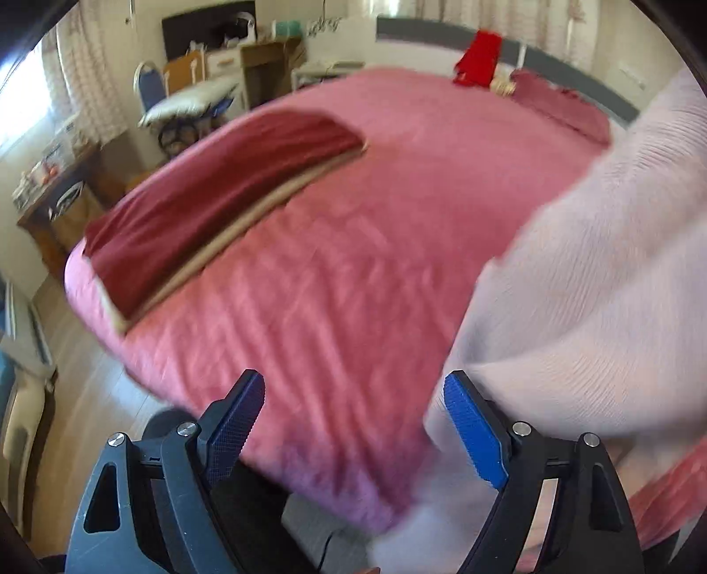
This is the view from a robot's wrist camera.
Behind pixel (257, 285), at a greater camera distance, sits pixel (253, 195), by 0.04 metres.
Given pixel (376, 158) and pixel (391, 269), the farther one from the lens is pixel (376, 158).
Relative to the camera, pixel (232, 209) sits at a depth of 0.28 metres.
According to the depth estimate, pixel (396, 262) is 0.26 metres from the camera.
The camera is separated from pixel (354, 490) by 0.16 metres.
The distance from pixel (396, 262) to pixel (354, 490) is 0.21 metres.
